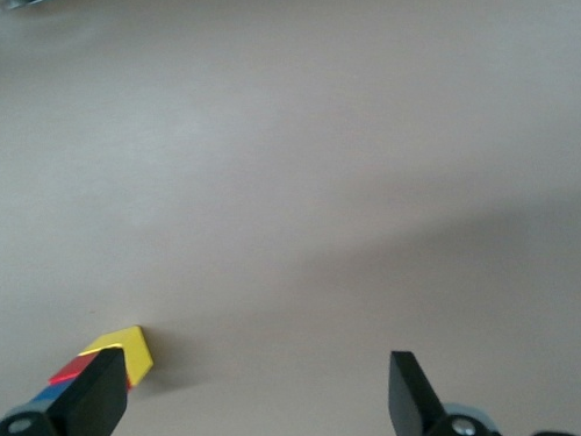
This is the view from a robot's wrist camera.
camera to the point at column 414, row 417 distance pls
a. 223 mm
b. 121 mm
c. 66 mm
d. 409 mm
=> b.
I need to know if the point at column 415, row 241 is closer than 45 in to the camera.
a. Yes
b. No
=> a.
